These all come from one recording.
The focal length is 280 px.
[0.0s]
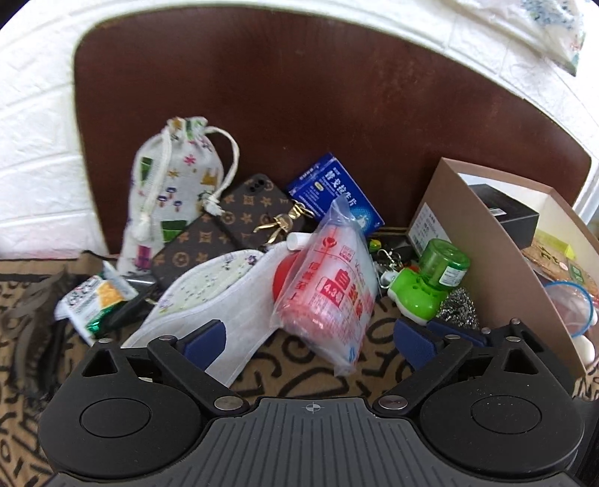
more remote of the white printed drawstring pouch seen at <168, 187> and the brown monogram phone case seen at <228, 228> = the brown monogram phone case
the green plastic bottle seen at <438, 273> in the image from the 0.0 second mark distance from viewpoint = 22.4 cm
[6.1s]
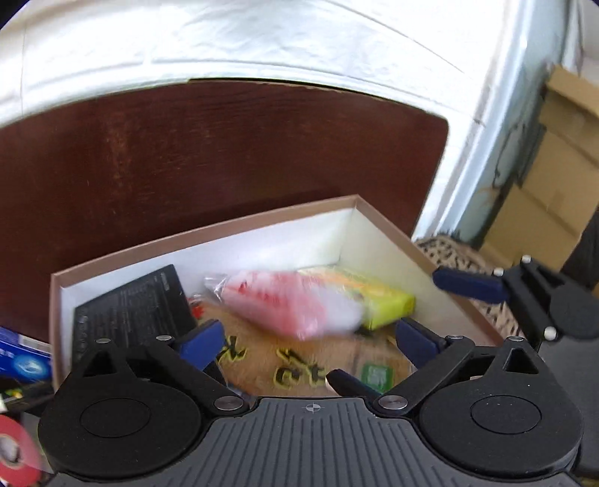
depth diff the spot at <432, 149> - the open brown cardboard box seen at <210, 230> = 13.5 cm
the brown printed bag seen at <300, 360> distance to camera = 18.9 cm
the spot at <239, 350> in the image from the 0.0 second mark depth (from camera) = 19.8 cm
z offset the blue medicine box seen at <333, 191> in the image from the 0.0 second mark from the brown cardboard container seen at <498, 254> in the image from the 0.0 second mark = 7.1 cm
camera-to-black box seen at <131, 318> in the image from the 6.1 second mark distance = 15.5 cm
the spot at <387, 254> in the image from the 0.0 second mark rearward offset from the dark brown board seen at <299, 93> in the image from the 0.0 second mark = 10.1 cm
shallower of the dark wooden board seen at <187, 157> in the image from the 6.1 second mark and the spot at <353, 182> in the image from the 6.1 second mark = the dark wooden board seen at <187, 157> in the image from the 6.1 second mark
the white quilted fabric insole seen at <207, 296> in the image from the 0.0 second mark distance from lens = 19.1 cm
